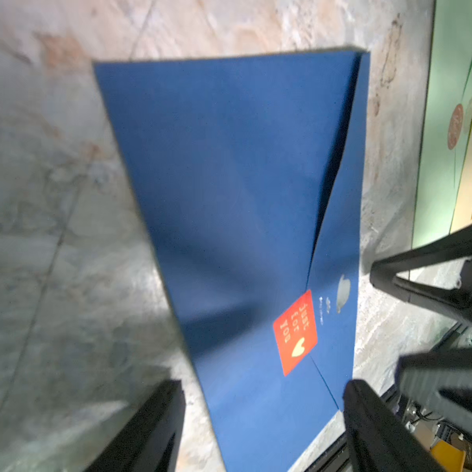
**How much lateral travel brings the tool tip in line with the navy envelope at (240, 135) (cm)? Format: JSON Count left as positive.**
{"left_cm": 0.7}

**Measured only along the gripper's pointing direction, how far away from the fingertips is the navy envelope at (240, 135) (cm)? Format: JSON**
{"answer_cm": 3.0}

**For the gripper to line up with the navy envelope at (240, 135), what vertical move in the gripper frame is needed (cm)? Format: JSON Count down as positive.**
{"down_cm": -7.8}

